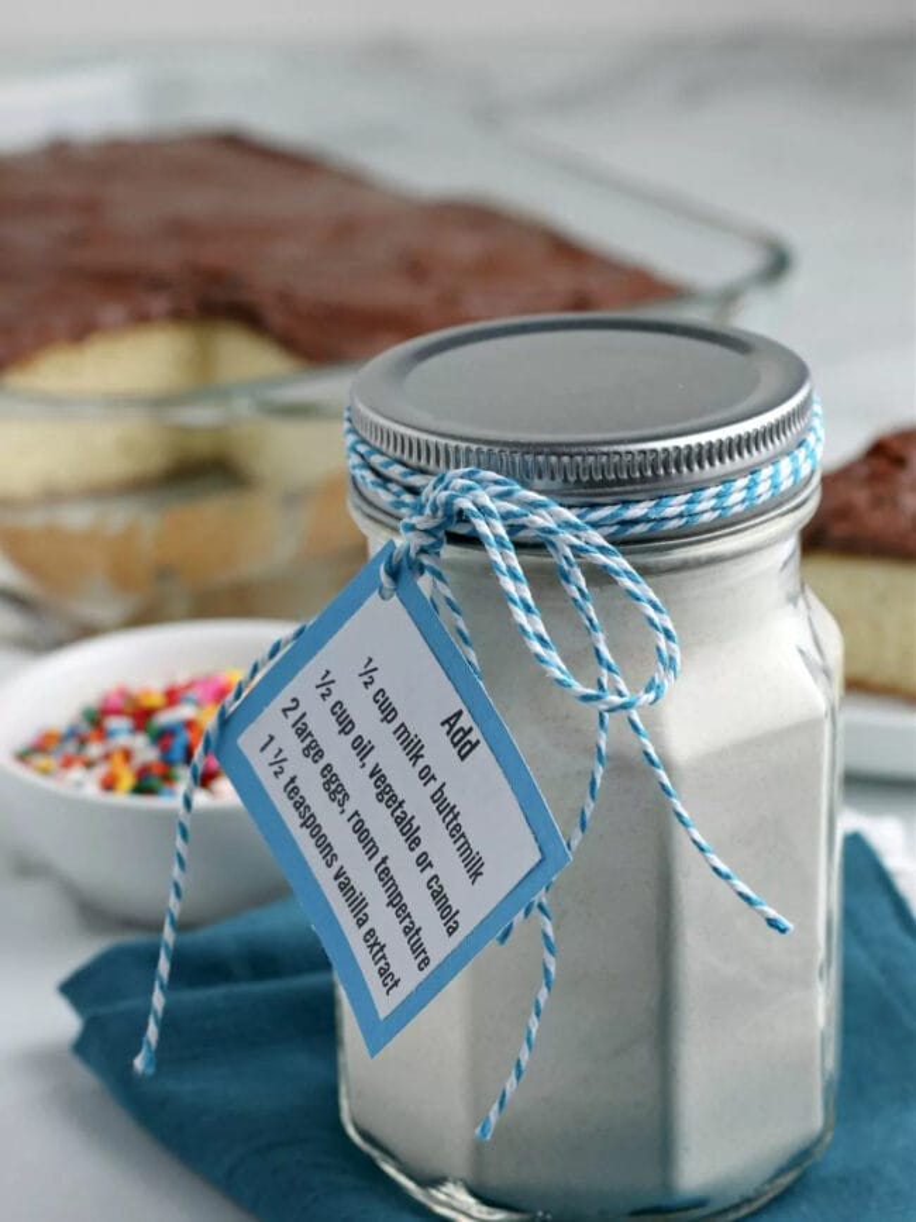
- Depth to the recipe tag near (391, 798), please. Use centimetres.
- 53.4 cm.
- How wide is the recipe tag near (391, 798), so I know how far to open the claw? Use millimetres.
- 47 mm.
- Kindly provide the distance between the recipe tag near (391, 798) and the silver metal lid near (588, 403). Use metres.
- 0.078 m.
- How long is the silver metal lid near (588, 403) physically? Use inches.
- 3.2 in.
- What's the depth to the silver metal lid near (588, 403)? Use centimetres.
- 54.2 cm.
